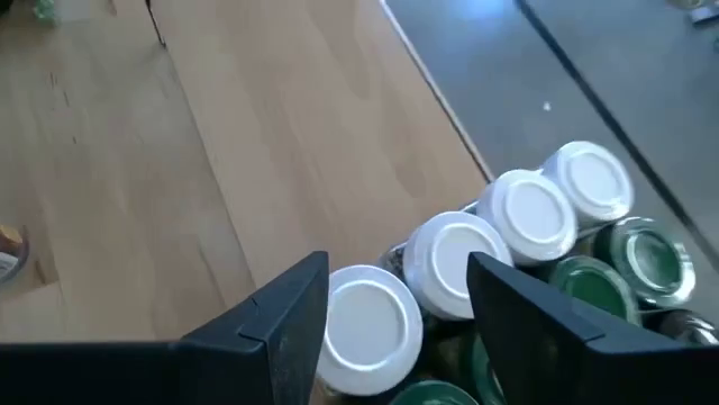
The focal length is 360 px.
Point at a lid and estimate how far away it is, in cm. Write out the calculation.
Location: (525, 207)
Edge pixels: (498, 177), (561, 255)
Apparent size = √((561 − 498)² + (255 − 177)²) = 100 px
Actual size ≈ 4.4 cm
Distance from the camera = focal length × actual size / apparent size = 360 × 4.4 / 100 = 15.8 cm
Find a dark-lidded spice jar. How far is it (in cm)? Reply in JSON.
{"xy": [633, 243], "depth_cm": 17.2}
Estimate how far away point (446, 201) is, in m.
0.283
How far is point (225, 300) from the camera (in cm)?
26.2
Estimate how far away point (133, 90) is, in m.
0.308
